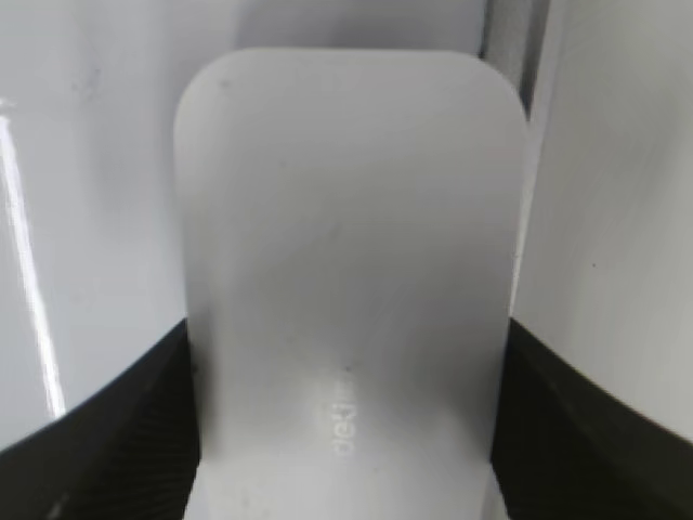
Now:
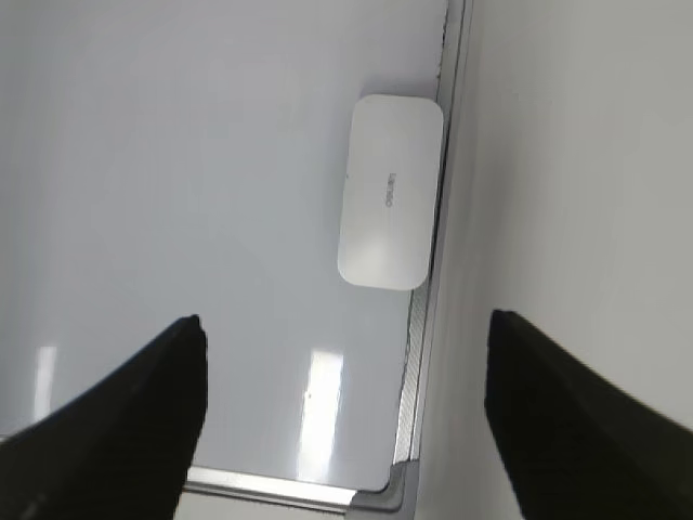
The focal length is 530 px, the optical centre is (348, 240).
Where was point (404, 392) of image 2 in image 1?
out of view
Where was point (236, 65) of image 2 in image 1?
out of view
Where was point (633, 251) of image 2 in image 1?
out of view
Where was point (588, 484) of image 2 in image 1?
on the gripper
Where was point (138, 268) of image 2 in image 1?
out of view
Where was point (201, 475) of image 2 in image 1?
out of view
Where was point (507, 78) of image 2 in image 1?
out of view
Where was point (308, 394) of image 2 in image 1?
out of view
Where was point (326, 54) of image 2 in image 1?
out of view
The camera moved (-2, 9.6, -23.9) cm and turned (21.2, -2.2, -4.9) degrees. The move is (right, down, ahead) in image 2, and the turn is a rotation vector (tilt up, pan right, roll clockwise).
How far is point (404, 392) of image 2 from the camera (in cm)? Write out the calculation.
Match in image 1: out of view, so can't triangulate
Depth by eye ≈ 37.9 cm
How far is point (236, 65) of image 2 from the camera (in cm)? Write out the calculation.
Match in image 1: out of view, so can't triangulate
Depth by eye ≈ 39.7 cm
